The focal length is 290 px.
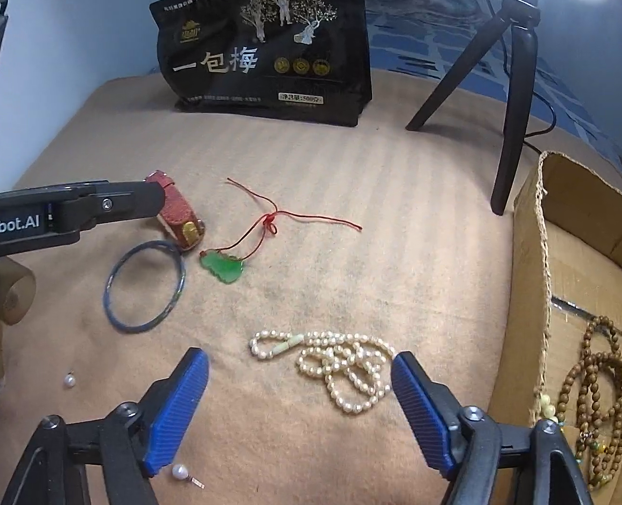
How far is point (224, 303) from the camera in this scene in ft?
0.558

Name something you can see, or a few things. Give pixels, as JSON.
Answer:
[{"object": "cardboard box", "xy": [580, 276]}, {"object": "wooden bead necklace", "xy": [599, 380]}, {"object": "bangle", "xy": [146, 286]}, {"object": "pearl necklace", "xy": [333, 364]}]

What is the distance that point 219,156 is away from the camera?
25.0cm

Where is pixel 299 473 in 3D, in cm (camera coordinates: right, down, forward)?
(-0.4, 10.9, 11.5)

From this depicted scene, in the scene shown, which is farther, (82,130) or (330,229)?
(82,130)

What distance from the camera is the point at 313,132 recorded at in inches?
10.26

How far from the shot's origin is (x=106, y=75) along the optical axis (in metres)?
0.413

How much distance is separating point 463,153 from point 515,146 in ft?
0.223

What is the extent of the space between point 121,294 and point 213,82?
248mm

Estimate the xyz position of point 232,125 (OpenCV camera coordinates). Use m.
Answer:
(-0.080, -0.134, 0.279)

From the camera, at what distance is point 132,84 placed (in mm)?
394

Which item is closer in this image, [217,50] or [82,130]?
[217,50]

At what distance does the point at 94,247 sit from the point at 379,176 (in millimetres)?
247

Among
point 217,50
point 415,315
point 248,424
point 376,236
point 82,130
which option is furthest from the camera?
point 82,130

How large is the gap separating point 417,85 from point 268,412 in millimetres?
384

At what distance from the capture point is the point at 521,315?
0.125 meters

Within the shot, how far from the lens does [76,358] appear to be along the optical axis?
0.149 metres

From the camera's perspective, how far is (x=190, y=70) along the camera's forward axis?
0.890 feet
